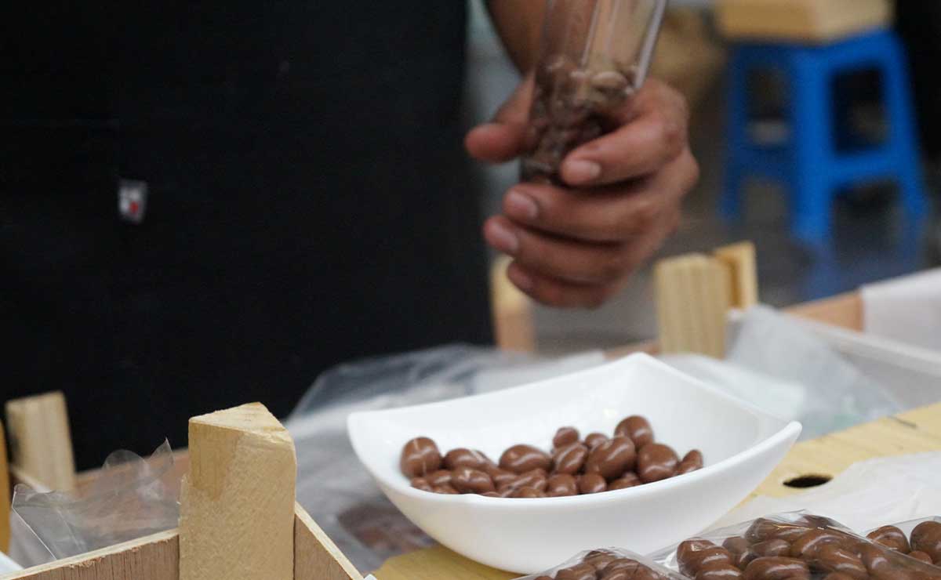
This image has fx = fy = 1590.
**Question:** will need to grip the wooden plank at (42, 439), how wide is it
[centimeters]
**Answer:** ~3.1 centimetres

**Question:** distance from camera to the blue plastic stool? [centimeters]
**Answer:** ~238.0 centimetres

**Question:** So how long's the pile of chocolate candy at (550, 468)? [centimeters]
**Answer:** ~13.1 centimetres

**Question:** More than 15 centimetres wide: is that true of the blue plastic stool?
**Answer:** yep

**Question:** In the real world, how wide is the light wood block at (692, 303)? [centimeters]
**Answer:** ~4.3 centimetres

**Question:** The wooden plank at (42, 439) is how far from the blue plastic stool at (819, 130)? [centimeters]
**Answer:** ~176.4 centimetres

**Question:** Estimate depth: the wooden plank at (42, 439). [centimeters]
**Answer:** ~81.1 centimetres

